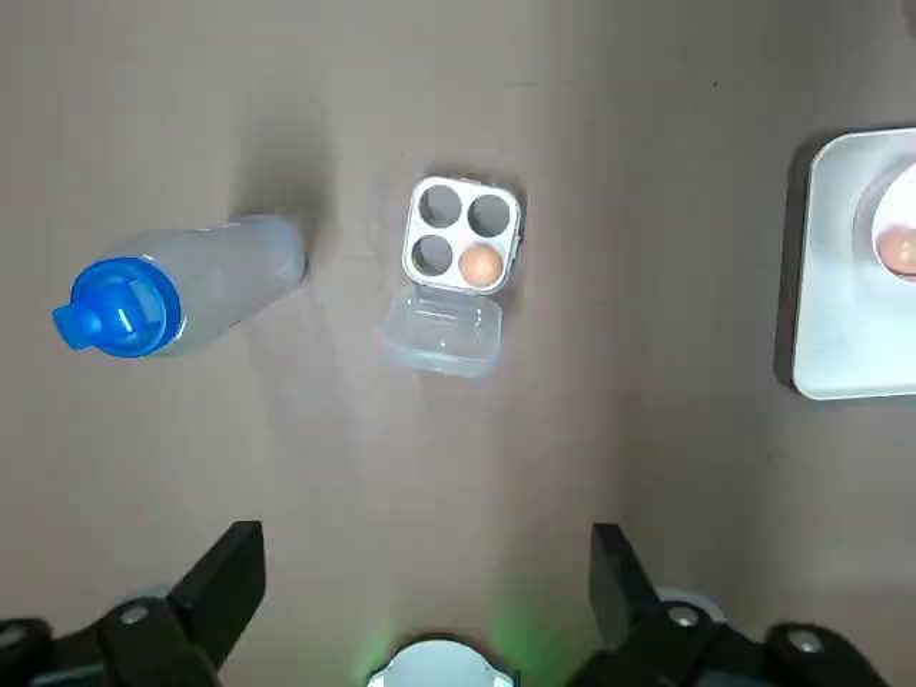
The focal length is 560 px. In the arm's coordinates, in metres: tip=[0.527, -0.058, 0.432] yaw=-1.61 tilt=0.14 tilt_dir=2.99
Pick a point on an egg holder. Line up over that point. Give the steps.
Egg holder: pixel (444, 322)
Where the gripper would land: (465, 293)
Gap right in the picture ~ -0.019 m
Gap up in the picture ~ -0.023 m
Picture right, in the arm's axes = (cos(yaw), sin(yaw)) = (cos(-1.61), sin(-1.61)) = (-0.039, -0.999)
Picture up, in the arm's axes = (-sin(yaw), cos(yaw)) = (0.999, -0.039)
Move = gap right * picture right + gap up * picture up = -0.019 * (-0.039, -0.999) + (-0.023) * (0.999, -0.039) = (-0.022, 0.020) m
Goal = tip + move = (0.527, -0.058) + (-0.022, 0.020) = (0.505, -0.038) m
Length of the move = sqrt((-0.022)**2 + 0.020**2) = 0.030 m
Already lined up (within 0.02 m)? 0.030 >= 0.02, so no
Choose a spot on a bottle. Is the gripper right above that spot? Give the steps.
Bottle: pixel (166, 289)
Where the gripper would land: (465, 293)
Gap right in the picture ~ -0.183 m
Gap up in the picture ~ 0.037 m
Picture right, in the arm's axes = (cos(yaw), sin(yaw)) = (cos(-1.61), sin(-1.61)) = (-0.039, -0.999)
Picture up, in the arm's axes = (-sin(yaw), cos(yaw)) = (0.999, -0.039)
Move = gap right * picture right + gap up * picture up = -0.183 * (-0.039, -0.999) + 0.037 * (0.999, -0.039) = (0.044, 0.181) m
Goal = tip + move = (0.527, -0.058) + (0.044, 0.181) = (0.571, 0.123) m
Length of the move = sqrt(0.044**2 + 0.181**2) = 0.186 m
Lined up (within 0.02 m)? 0.186 >= 0.02, so no
